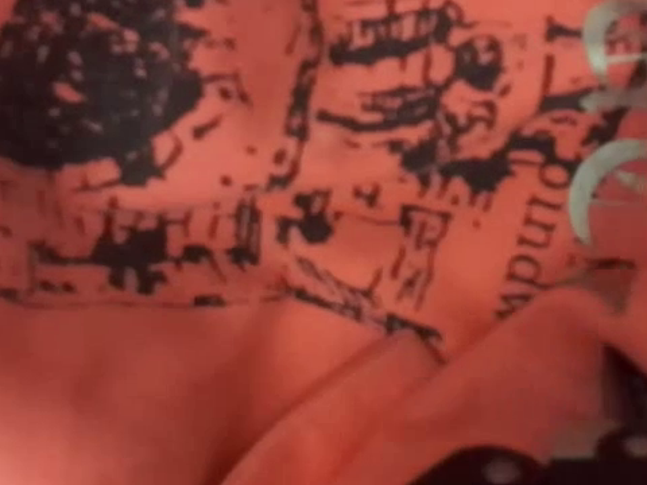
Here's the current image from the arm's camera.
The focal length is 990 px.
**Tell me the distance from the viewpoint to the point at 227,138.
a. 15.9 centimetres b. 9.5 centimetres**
a.

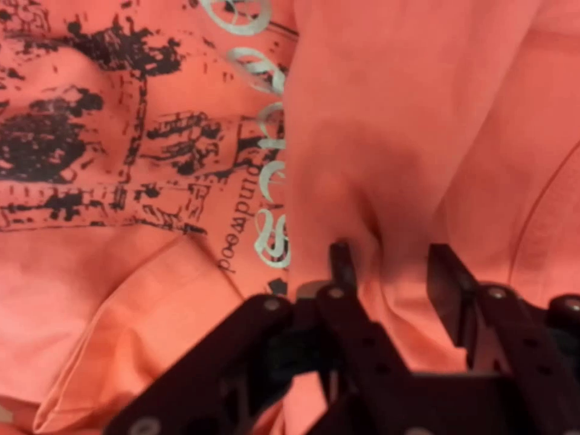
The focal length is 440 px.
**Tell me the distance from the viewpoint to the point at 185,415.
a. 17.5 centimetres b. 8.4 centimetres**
b.

